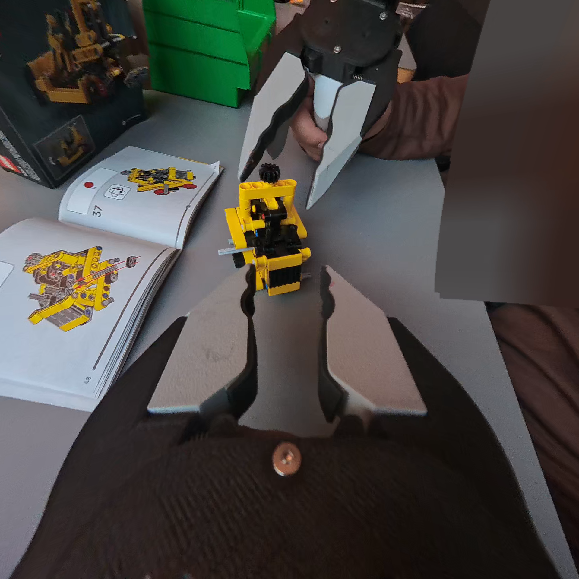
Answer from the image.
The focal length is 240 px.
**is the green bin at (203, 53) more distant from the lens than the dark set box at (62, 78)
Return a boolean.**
true

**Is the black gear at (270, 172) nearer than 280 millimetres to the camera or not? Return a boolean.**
true

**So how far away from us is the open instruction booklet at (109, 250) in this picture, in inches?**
~6.8 inches

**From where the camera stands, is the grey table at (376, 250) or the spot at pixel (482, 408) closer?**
the spot at pixel (482, 408)

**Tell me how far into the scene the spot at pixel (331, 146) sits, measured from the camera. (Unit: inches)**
~7.1 inches

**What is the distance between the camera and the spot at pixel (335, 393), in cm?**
~7.0 centimetres

